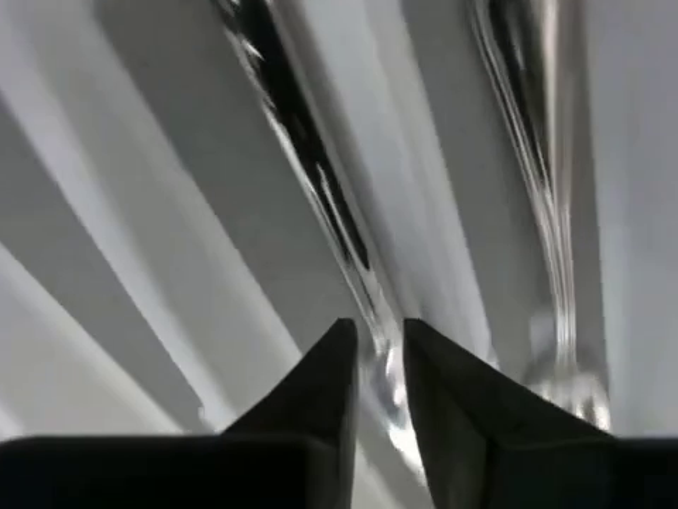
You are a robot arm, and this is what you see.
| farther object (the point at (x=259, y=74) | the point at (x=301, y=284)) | point at (x=301, y=284) |
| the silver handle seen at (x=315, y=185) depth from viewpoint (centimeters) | 11.5 |
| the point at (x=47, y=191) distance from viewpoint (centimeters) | 11.3 |
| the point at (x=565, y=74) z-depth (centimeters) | 10.3 |
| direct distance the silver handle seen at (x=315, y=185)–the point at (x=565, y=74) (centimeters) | 6.3 |
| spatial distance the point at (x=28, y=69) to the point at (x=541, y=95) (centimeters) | 11.4 |
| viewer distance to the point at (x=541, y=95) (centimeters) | 10.6 |
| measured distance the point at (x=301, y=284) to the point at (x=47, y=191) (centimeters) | 7.0 |
